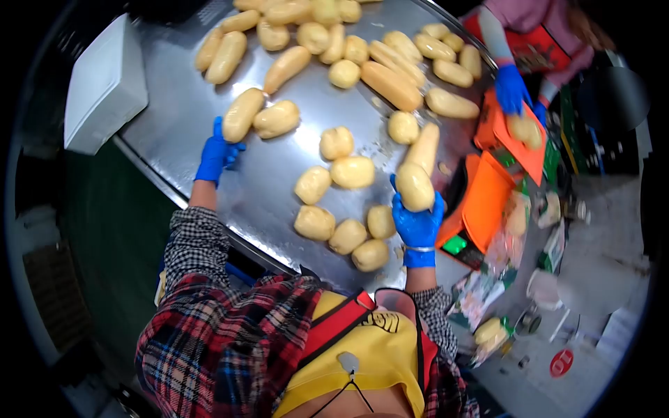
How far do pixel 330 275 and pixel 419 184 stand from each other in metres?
0.318

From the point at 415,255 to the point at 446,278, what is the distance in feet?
0.971

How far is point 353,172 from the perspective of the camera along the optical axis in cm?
46.9

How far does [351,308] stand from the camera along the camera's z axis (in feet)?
0.825

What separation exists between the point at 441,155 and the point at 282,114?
44.5 cm

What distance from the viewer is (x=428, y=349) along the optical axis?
200 millimetres

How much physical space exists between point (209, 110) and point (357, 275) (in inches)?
23.72

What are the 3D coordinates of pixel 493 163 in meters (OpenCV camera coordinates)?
(0.422, -0.114, 0.435)

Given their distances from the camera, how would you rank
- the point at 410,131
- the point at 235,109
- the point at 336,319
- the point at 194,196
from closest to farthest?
1. the point at 336,319
2. the point at 194,196
3. the point at 235,109
4. the point at 410,131

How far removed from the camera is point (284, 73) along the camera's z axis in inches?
17.11

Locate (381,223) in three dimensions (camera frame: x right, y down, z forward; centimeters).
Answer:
(11.6, 3.7, 48.6)

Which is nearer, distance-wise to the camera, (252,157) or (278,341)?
(278,341)

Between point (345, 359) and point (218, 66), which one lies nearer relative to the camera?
point (345, 359)

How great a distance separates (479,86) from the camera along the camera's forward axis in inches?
20.92

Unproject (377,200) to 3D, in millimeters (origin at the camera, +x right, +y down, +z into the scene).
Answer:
(114, -16, 520)

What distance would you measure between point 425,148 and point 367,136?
150 millimetres

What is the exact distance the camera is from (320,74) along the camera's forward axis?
1.600 feet

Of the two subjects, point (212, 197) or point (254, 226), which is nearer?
point (212, 197)

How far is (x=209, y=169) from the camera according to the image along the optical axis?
38.2cm

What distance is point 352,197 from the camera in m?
0.530

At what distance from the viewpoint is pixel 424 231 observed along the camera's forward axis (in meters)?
0.391

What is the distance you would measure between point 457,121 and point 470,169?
6.02 inches

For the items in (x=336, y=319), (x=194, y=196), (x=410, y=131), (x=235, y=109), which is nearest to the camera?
(x=336, y=319)
